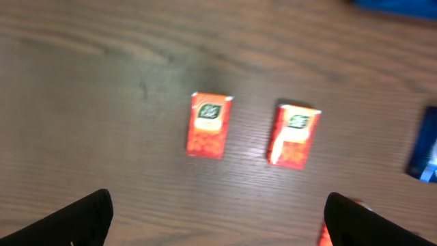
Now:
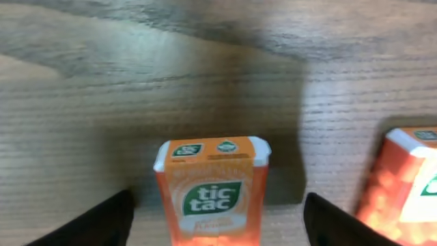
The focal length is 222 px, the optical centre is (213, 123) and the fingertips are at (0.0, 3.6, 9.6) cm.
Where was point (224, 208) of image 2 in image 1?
[213, 117]
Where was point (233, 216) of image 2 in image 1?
[216, 122]
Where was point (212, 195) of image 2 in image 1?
[209, 110]
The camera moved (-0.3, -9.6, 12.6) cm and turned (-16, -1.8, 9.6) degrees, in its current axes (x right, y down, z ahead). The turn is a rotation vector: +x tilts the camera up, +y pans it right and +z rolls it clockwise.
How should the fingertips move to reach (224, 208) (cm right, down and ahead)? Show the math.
In image 1: (213, 117)
Lens distortion: small
Without the rotation = (213, 117) rotated by (16, 1.8, -9.6) degrees = (214, 53)
Parallax in y = 53 - 208 = -155 px
Pixels from centre = 53 - 123 = -70 px
Depth = (focal length × move down - pixels from centre × move ahead) / parallax = (222 × (-9.6) - (-70) × 12.6) / (-155) = (-2131.2 - (-882)) / (-155) = -1249.2 / (-155) = 8.1 cm
Right of the camera = (x - centre x) × depth / focal length = (224 - 213) × 8.1 / 222 = 0.4 cm
Down from the camera = (y - centre y) × depth / focal length = (208 - 123) × 8.1 / 222 = 3.1 cm
From the fingertips = (right, down, depth) - fingertips = (0.4, 3.1, 8.1) - (0.0, 3.6, 9.6) = (0.4, -0.5, -1.5) cm
Would the fingertips close on that exact spot? maybe
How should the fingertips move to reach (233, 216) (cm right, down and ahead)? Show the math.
In image 1: (216, 122)
Lens distortion: small
Without the rotation = (216, 122) rotated by (16, 1.8, -9.6) degrees = (218, 57)
Parallax in y = 57 - 216 = -159 px
Pixels from centre = 57 - 123 = -66 px
Depth = (focal length × move down - pixels from centre × move ahead) / parallax = (222 × (-9.6) - (-66) × 12.6) / (-159) = (-2131.2 - (-831.6)) / (-159) = -1299.6 / (-159) = 8.2 cm
Right of the camera = (x - centre x) × depth / focal length = (233 - 213) × 8.2 / 222 = 0.7 cm
Down from the camera = (y - centre y) × depth / focal length = (216 - 123) × 8.2 / 222 = 3.4 cm
From the fingertips = (right, down, depth) - fingertips = (0.7, 3.4, 8.2) - (0.0, 3.6, 9.6) = (0.7, -0.2, -1.4) cm
Would the fingertips close on that exact spot? yes
